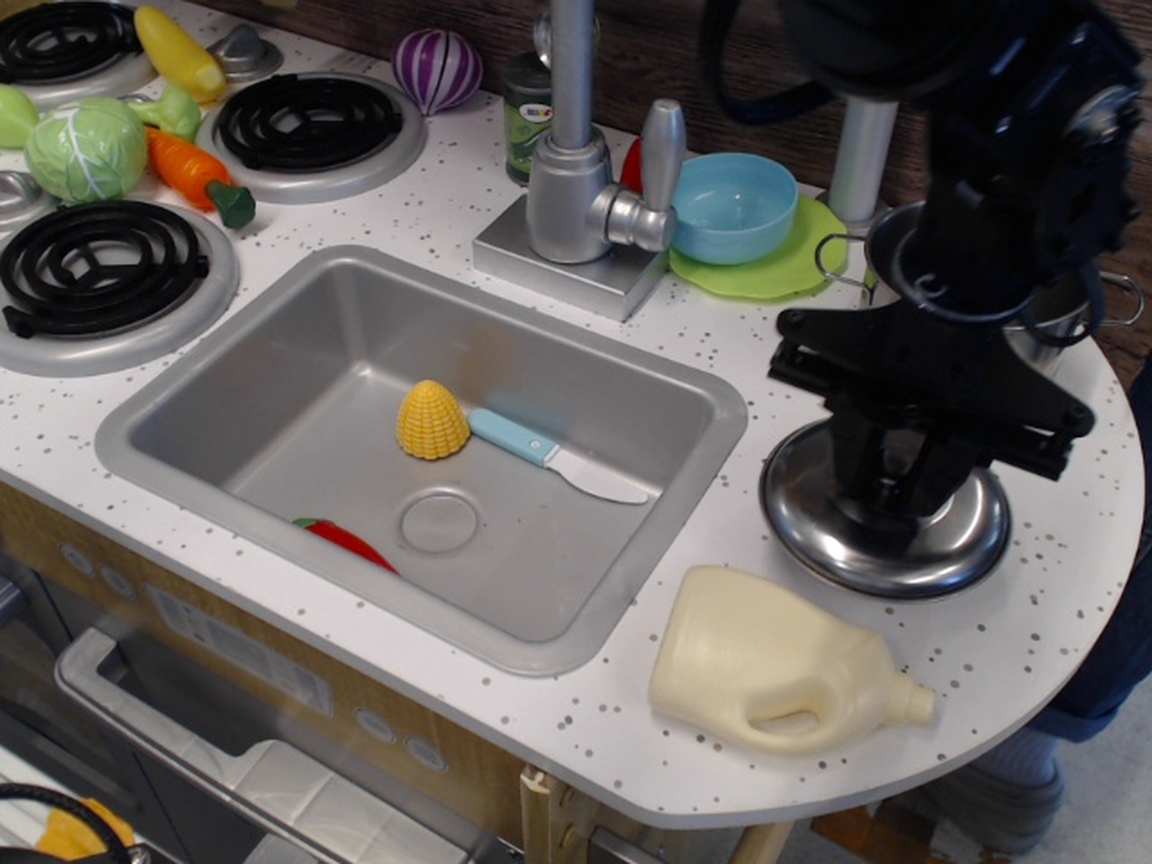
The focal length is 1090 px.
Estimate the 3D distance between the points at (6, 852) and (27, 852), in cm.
0.5
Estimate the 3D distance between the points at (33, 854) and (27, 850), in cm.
0.2
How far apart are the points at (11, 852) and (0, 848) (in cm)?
0.3
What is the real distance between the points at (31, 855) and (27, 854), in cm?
0.1
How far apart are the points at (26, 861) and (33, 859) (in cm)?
0.2
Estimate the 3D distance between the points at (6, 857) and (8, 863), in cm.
0.2
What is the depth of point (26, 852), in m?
0.27
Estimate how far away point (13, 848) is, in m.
0.27
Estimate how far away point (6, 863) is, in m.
0.26
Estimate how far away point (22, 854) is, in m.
0.27
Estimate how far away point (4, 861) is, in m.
0.27
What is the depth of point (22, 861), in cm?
26.5
